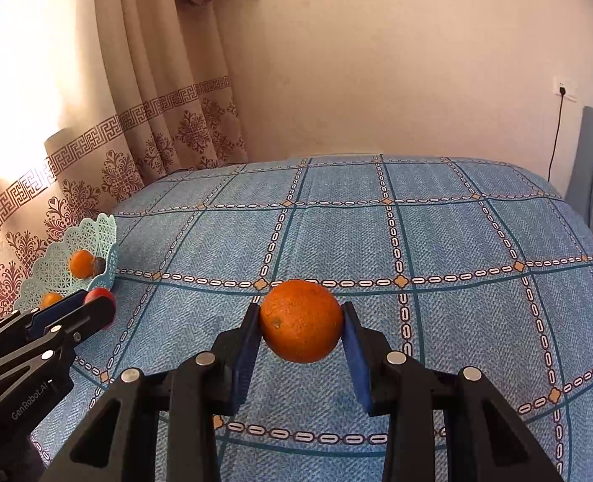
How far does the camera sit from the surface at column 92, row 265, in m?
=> 0.272
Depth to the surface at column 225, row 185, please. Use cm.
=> 40.4
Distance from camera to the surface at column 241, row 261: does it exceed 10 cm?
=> yes
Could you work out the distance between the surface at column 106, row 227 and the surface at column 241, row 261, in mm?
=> 209
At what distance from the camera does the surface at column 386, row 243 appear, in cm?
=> 24.6
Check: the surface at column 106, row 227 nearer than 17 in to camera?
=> yes
